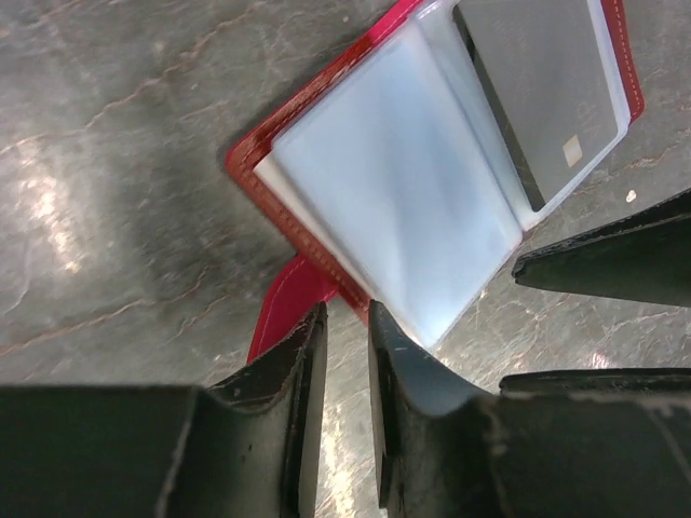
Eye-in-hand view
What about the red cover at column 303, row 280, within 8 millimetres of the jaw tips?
no
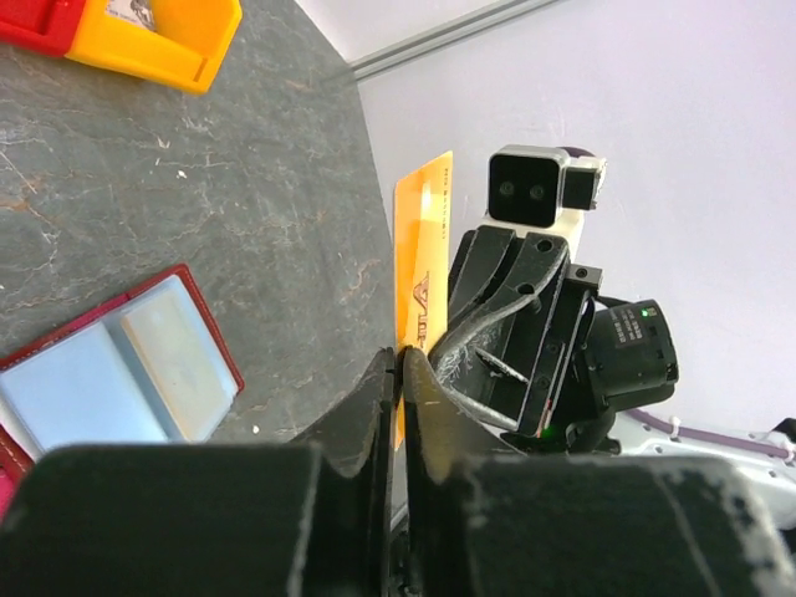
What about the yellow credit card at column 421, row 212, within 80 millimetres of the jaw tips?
yes
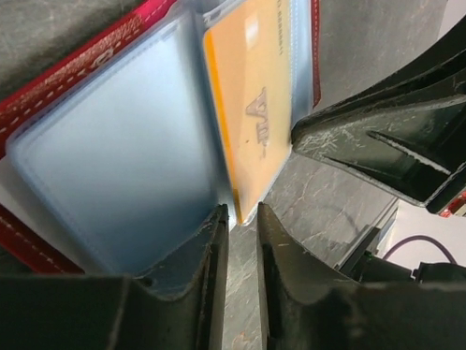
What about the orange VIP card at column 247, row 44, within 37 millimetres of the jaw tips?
no
